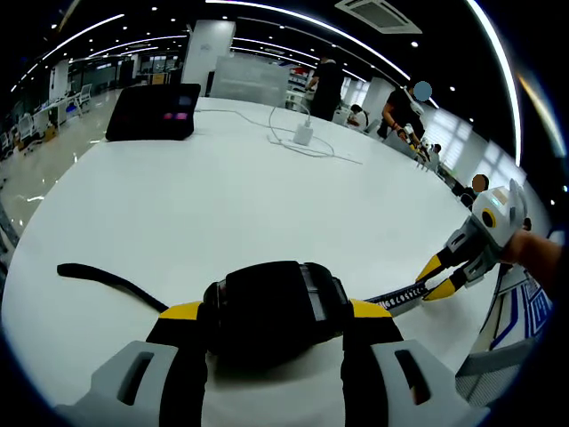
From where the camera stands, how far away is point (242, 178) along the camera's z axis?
0.951ft

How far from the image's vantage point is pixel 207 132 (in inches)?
15.97

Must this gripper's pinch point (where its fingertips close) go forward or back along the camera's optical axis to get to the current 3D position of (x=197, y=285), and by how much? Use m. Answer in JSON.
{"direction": "forward", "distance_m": 0.033}

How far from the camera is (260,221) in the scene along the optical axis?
0.756ft

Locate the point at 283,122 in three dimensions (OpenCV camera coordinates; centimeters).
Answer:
(1.4, -35.7, 65.3)

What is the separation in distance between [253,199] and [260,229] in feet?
0.177

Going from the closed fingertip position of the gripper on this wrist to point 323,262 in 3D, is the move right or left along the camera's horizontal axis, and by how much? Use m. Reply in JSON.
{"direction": "right", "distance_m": 0.046}

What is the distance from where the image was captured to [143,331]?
0.098 meters

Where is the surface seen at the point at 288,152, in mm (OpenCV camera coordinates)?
(21, -148, 420)

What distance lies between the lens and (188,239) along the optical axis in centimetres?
18.0

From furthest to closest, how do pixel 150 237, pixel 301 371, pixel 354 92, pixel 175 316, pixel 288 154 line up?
pixel 354 92, pixel 288 154, pixel 150 237, pixel 301 371, pixel 175 316

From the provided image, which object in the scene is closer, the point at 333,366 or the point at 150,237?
the point at 333,366

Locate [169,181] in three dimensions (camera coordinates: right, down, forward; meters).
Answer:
(-0.161, -0.052, 0.239)

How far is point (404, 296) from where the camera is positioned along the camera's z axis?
0.173 meters

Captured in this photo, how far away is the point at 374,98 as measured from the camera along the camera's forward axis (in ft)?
15.148

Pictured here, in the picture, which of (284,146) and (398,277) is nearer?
(398,277)

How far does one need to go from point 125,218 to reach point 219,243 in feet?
0.408

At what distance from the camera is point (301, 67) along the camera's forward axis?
15.940 feet

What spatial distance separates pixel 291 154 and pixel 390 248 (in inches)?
11.53

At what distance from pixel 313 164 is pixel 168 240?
33.7 cm

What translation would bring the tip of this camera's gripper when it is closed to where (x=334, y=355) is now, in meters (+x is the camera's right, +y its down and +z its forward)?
(0.045, 0.064, 0.012)

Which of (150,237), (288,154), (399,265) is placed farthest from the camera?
(288,154)

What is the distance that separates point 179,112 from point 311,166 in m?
0.323

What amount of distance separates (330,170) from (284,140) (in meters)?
0.162

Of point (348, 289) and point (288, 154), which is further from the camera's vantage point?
point (288, 154)

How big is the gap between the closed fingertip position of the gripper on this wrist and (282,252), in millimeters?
90

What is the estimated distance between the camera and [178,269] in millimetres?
152
